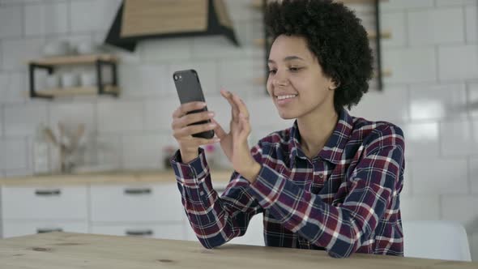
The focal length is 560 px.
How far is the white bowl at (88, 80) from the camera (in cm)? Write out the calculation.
Opposite edges: (79, 79), (96, 79)
Physical span ≈ 10.5 cm
Apparent span = 96 - 79 = 17 px
Depth = focal length × physical span / apparent span = 560 × 10.5 / 17 = 345.9 cm
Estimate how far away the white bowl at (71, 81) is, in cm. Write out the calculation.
Opposite edges: (60, 81), (79, 81)
Physical span ≈ 12.4 cm
Apparent span = 79 - 60 = 19 px
Depth = focal length × physical span / apparent span = 560 × 12.4 / 19 = 365.5 cm
